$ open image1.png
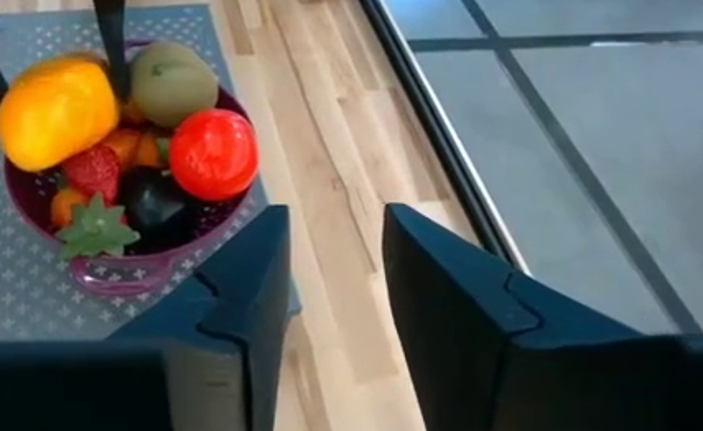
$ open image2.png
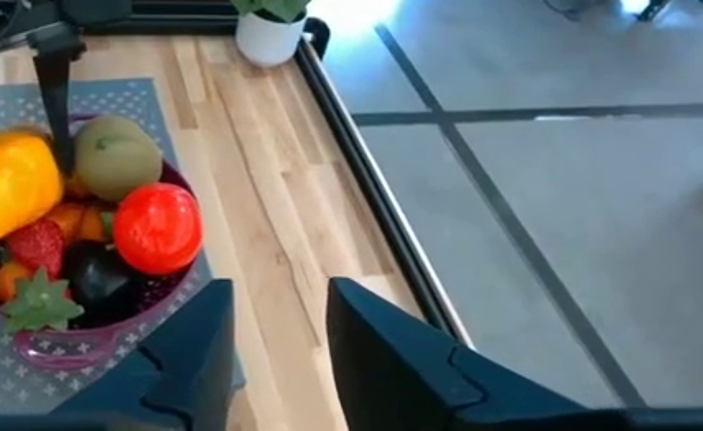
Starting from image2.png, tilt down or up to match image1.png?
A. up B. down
B
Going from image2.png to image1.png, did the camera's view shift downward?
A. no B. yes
B
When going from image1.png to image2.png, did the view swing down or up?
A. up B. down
A
